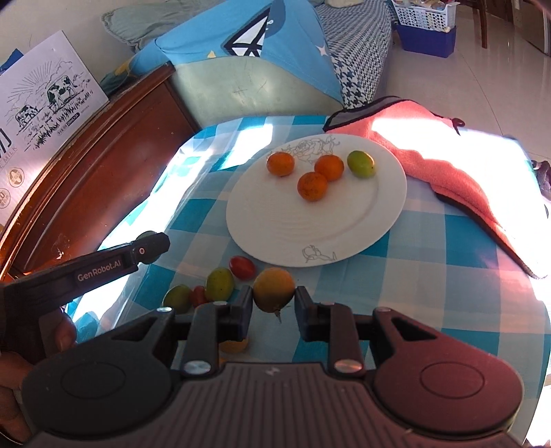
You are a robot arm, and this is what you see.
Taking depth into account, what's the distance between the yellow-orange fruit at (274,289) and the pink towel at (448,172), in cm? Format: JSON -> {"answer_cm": 20.6}
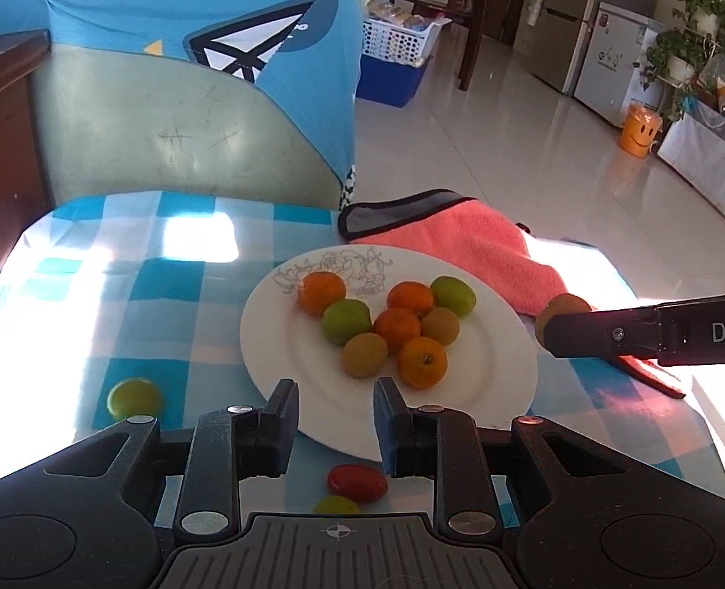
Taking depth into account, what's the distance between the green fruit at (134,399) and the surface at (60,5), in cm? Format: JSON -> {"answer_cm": 34.2}
